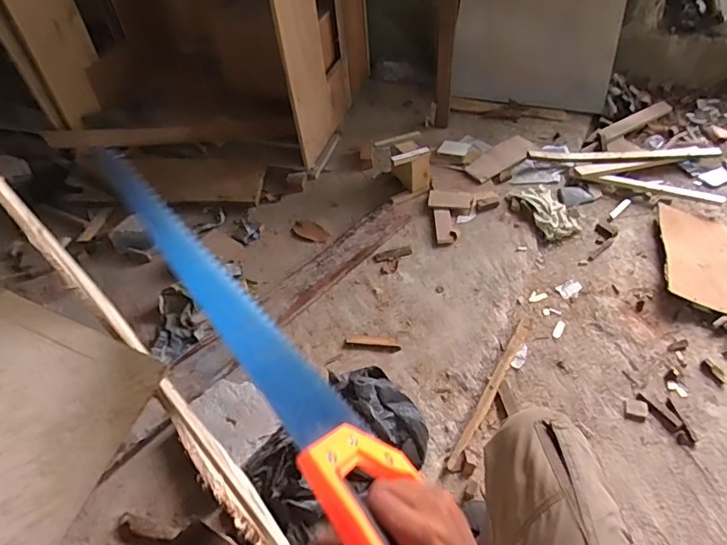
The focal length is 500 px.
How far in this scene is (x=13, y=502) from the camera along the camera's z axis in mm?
377

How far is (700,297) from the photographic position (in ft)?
4.221

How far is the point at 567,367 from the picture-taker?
1191 millimetres

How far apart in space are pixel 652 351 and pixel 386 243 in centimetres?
77.0

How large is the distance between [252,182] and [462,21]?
1.262 metres

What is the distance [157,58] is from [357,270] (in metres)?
1.474

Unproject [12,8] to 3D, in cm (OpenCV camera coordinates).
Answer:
(-106.9, -81.0, 162.5)

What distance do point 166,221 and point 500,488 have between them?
0.457 metres

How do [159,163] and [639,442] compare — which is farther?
[159,163]

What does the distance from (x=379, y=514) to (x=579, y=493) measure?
280mm

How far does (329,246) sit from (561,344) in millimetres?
706

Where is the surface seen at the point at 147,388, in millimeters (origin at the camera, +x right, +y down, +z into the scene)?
(-174, 94, 421)

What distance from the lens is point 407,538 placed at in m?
0.341

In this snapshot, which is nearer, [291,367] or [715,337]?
[291,367]

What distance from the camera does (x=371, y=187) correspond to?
1649 millimetres

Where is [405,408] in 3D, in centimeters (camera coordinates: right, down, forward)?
(8.8, 27.7, 100.8)

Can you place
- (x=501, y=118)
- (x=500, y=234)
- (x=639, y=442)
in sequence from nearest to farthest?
(x=639, y=442)
(x=500, y=234)
(x=501, y=118)

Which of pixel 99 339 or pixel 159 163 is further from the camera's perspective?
pixel 159 163

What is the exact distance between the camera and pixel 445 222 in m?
1.496

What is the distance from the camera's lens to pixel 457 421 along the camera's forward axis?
110.4 cm

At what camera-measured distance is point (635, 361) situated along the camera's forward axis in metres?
1.182

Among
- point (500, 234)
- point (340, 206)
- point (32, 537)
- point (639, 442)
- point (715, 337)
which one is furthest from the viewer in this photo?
point (340, 206)

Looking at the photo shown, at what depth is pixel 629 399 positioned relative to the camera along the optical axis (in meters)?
1.116
